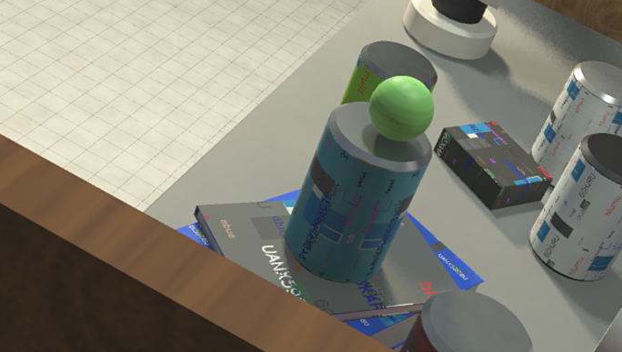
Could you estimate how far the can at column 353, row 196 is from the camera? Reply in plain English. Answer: The can at column 353, row 196 sits about 73.4 cm away.
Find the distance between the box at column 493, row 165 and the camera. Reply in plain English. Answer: 100.3 cm or so.
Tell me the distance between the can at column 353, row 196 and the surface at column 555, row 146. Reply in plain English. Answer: I get 36.8 cm.
